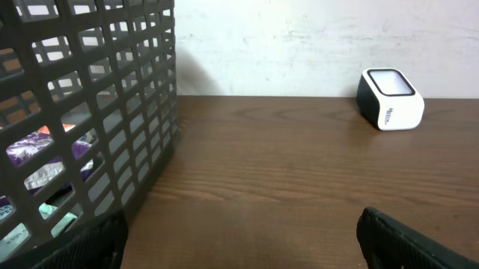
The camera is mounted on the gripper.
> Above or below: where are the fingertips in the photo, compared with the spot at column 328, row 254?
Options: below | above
above
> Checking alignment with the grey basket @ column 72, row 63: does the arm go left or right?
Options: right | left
left
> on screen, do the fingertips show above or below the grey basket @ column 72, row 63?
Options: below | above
below
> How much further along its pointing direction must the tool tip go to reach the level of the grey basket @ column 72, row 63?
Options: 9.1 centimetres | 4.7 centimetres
9.1 centimetres
